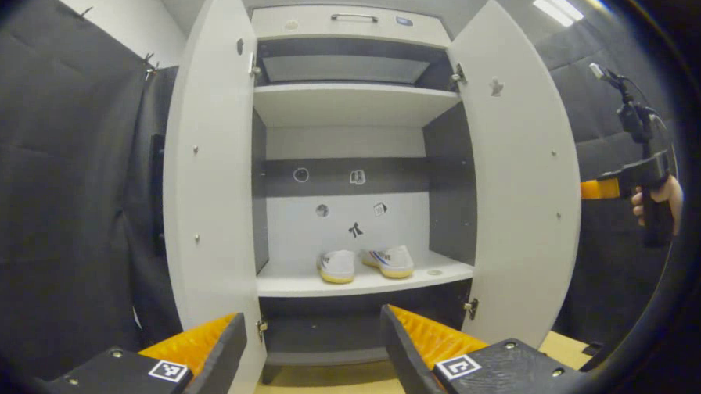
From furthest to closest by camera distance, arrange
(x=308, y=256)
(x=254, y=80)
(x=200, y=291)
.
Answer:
1. (x=308, y=256)
2. (x=254, y=80)
3. (x=200, y=291)

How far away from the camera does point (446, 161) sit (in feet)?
2.28

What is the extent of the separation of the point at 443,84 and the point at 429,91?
4.83 inches

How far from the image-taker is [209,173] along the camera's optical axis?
264mm

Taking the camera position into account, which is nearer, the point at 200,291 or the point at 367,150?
the point at 200,291

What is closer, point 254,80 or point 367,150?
point 254,80

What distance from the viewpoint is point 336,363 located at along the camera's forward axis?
1.647 feet

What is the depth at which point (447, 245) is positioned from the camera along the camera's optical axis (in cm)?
68.6

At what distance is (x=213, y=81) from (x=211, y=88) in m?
0.01

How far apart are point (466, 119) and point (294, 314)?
33.37 inches

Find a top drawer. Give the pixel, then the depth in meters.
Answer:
(350, 23), 0.506 meters

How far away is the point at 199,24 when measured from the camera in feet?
0.61

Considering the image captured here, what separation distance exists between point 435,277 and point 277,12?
2.847 ft

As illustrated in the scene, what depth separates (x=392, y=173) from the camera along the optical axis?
2.689ft

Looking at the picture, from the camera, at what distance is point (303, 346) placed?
563mm

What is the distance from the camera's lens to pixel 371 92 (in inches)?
21.76

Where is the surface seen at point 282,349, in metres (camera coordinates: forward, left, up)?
(0.537, 0.163, -0.470)

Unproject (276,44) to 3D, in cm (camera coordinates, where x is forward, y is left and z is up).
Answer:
(51.6, 17.4, 45.4)
